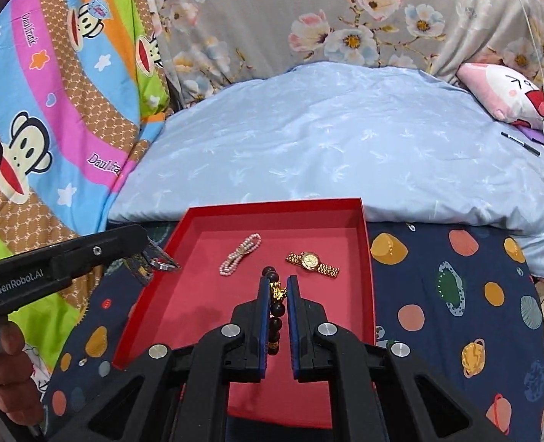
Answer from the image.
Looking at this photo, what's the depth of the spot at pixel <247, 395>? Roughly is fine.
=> 0.17 m
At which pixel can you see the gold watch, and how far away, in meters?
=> <312, 262>, 0.26 m
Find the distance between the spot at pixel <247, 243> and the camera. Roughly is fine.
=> 0.30 m
